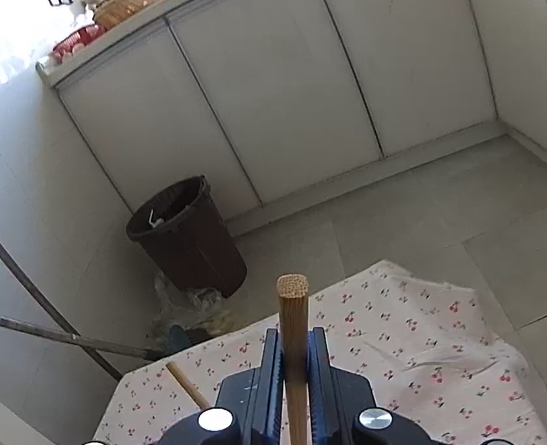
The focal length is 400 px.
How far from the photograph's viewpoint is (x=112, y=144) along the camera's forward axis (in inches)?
44.25

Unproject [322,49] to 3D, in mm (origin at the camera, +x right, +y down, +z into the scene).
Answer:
(127, -467, 1001)

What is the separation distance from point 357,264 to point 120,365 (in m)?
0.638

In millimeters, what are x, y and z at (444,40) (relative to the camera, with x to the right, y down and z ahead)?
(475, -524, 975)

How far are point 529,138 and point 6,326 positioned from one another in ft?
4.251

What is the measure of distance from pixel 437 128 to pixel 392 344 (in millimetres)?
893

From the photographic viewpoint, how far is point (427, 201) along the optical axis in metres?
1.061

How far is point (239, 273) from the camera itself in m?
1.123

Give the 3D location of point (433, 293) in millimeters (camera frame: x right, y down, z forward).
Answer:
(213, 94, 496)

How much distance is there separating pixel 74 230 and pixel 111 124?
34.5 cm

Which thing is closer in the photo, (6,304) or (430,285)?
(430,285)

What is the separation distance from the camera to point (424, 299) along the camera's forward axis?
0.490 m

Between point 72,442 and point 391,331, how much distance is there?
0.660 m

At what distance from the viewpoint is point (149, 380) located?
22.34 inches

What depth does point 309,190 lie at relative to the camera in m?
1.235

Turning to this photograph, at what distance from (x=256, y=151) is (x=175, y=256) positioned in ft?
1.270

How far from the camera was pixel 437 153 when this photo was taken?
3.852 ft

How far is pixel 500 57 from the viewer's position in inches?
35.43

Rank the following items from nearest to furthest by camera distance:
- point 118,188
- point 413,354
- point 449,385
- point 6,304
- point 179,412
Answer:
point 449,385, point 413,354, point 179,412, point 6,304, point 118,188

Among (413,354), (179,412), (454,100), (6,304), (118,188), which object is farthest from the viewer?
(118,188)

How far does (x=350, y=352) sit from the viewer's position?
0.453 metres

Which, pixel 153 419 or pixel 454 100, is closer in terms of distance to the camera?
pixel 153 419

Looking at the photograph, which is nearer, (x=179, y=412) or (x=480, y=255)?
(x=179, y=412)
